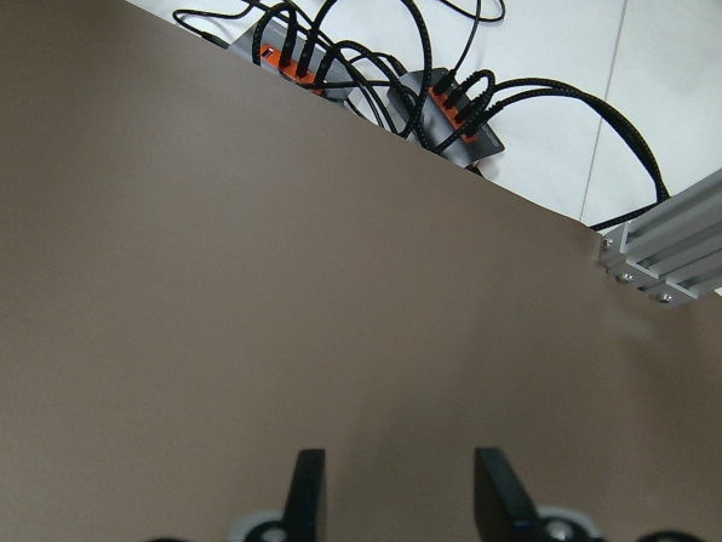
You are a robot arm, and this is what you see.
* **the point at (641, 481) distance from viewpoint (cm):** 33.6
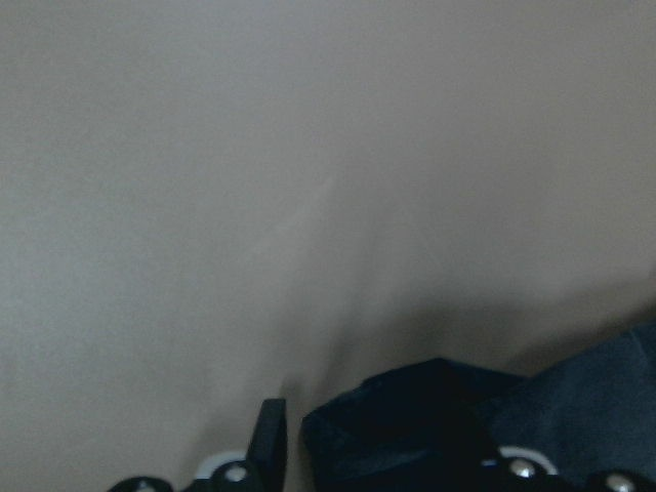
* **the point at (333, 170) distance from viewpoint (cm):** 18.6
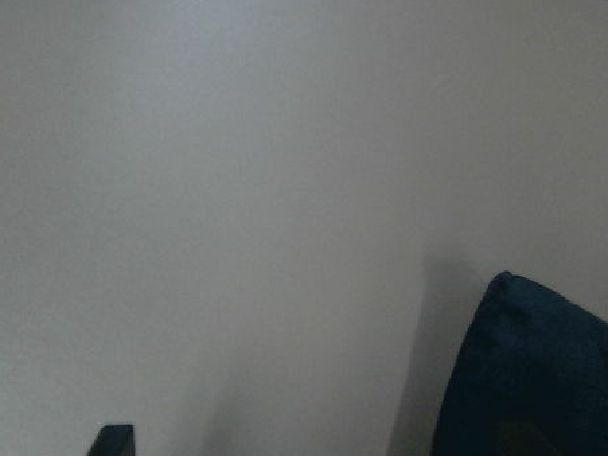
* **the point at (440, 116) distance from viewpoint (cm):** 28.0
